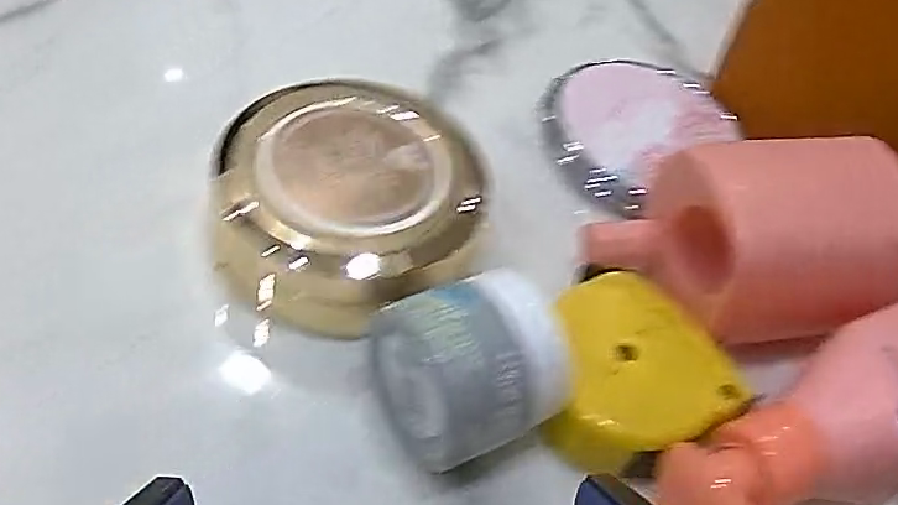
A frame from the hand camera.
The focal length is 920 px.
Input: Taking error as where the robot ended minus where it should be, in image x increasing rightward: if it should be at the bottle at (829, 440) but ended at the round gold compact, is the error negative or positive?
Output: Negative
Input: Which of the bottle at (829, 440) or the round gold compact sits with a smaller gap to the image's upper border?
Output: The round gold compact
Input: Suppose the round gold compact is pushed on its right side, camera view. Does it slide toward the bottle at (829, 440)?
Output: No
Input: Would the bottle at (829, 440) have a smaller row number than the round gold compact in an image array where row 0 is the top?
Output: No
